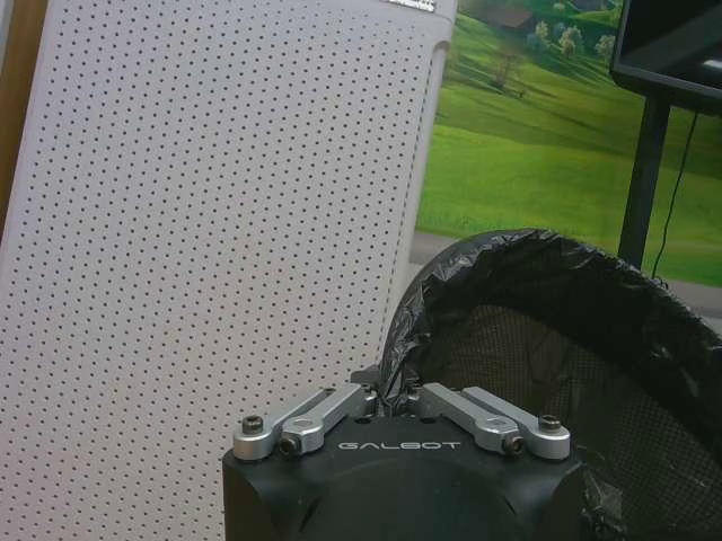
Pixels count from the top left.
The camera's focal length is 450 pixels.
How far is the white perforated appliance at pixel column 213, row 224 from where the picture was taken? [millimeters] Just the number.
614

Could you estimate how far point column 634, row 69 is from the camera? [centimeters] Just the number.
93.3

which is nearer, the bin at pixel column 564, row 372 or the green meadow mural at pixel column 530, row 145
bin

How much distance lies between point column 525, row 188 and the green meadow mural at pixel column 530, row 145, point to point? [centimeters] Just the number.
11.7

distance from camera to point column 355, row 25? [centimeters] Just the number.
62.5

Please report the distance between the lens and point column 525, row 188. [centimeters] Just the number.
119.1

